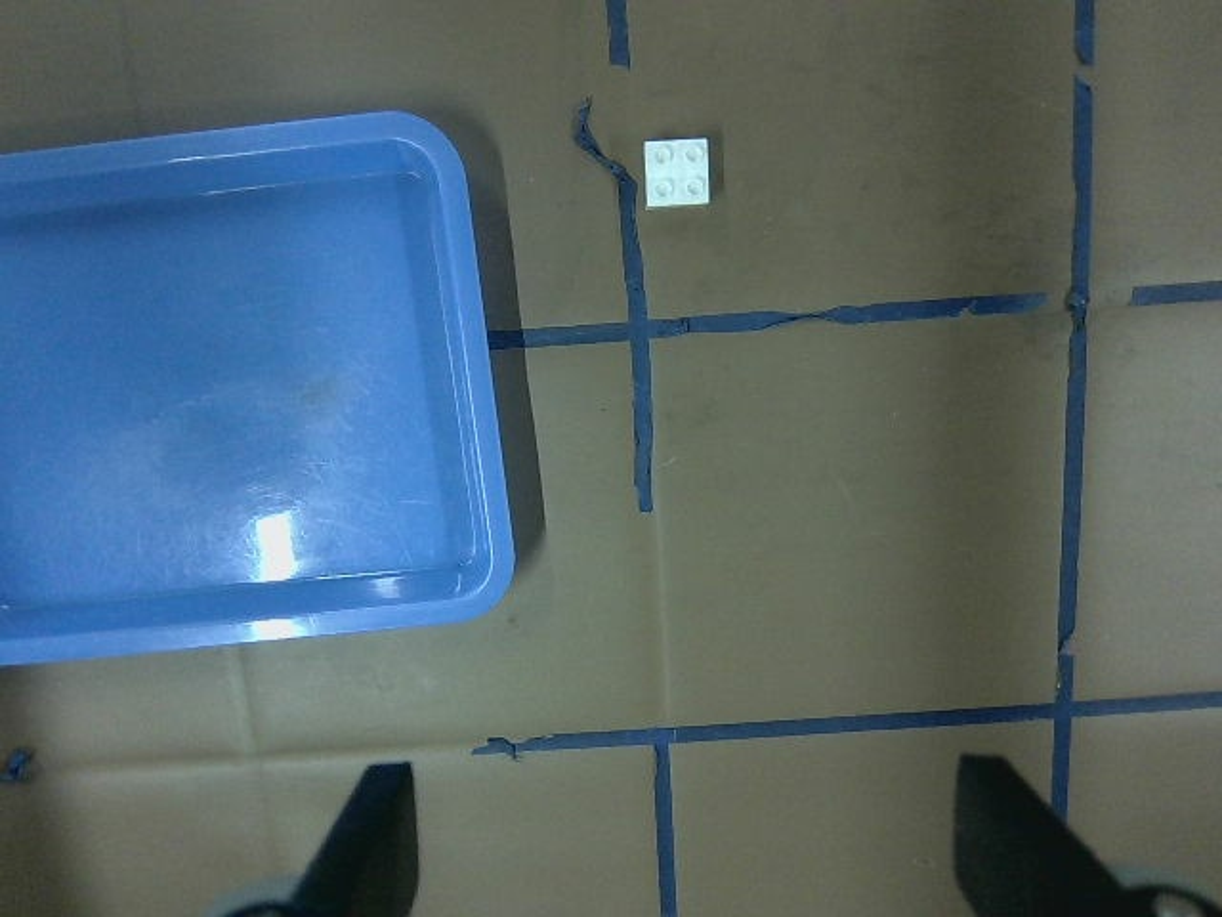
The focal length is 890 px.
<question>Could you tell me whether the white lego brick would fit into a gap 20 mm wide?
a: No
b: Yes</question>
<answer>a: No</answer>
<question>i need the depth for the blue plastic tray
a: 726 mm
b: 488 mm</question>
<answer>b: 488 mm</answer>
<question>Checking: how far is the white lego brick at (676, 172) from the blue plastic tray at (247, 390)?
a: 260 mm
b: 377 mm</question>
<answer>a: 260 mm</answer>
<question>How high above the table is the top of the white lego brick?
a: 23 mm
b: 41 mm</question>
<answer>a: 23 mm</answer>
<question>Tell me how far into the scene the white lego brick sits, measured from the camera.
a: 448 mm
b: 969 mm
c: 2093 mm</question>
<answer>a: 448 mm</answer>
